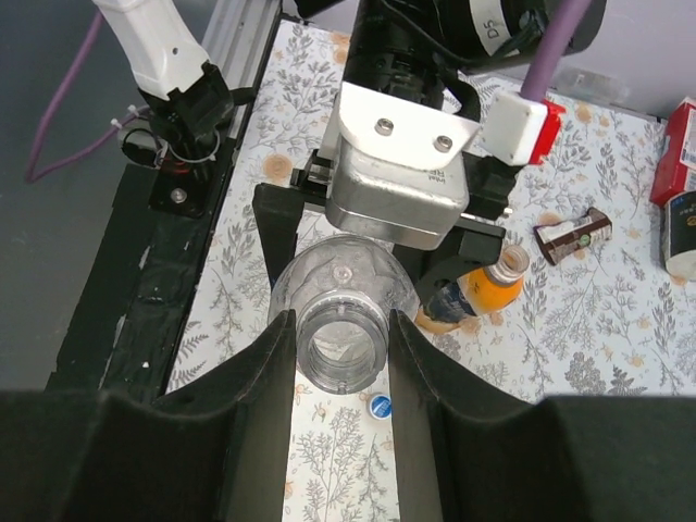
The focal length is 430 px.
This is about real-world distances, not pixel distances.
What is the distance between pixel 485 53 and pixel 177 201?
45.6 cm

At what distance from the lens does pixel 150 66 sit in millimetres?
405

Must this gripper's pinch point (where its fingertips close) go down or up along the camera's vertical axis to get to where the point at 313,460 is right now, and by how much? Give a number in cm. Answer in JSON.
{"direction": "down", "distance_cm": 20.2}

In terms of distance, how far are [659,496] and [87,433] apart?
0.043 metres

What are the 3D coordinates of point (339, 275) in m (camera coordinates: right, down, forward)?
(-0.003, 0.004, 0.158)

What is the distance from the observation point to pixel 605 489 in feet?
0.100

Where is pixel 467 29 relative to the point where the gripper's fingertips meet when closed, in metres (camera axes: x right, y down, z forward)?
(0.052, -0.120, 0.032)

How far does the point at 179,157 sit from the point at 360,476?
0.449m

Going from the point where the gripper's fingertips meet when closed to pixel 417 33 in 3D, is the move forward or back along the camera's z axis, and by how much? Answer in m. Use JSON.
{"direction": "forward", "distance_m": 0.051}

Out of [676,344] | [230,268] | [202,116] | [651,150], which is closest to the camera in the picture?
[202,116]

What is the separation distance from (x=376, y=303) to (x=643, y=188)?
71.1cm

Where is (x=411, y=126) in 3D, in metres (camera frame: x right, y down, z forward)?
(0.022, -0.047, 0.145)

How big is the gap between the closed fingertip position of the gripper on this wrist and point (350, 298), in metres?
0.009

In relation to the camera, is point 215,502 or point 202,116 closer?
point 215,502

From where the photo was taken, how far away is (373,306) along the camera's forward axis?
14.8cm

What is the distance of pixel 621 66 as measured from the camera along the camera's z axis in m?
0.699

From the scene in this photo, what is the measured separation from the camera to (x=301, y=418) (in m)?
0.495

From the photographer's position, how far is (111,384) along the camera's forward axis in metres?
0.476

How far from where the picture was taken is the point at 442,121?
14.9 cm

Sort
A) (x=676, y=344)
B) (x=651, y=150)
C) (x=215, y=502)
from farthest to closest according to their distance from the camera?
(x=651, y=150)
(x=676, y=344)
(x=215, y=502)

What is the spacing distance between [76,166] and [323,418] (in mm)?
445

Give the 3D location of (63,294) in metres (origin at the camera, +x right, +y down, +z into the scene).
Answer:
(-0.334, 0.033, 0.495)

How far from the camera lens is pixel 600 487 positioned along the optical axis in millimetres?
31

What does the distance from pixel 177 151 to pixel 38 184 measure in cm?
17.9

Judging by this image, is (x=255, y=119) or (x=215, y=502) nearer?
(x=215, y=502)

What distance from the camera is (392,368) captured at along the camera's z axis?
135 millimetres

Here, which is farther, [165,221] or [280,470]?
[165,221]
